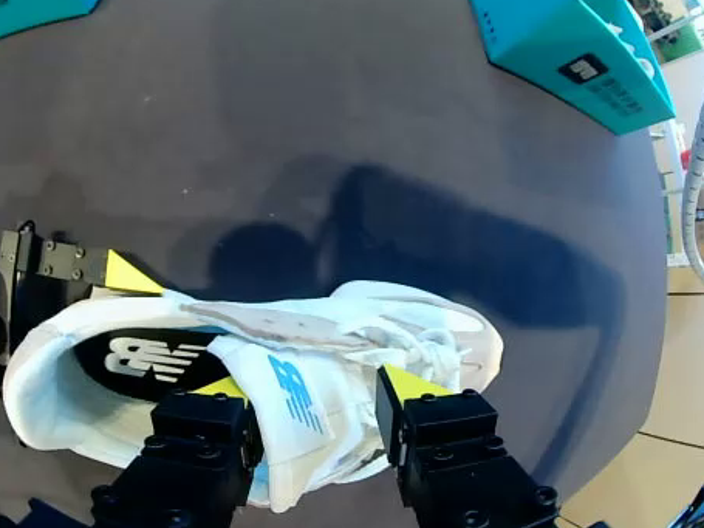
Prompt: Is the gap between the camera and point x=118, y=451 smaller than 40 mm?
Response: No

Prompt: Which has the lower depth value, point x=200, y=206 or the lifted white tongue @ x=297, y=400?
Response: lifted white tongue @ x=297, y=400

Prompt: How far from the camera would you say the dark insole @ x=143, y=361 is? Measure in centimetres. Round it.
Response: 15

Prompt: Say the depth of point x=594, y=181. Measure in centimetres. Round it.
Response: 36

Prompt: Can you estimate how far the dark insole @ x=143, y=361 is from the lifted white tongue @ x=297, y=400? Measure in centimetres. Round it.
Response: 10

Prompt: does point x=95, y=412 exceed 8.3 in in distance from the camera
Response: No

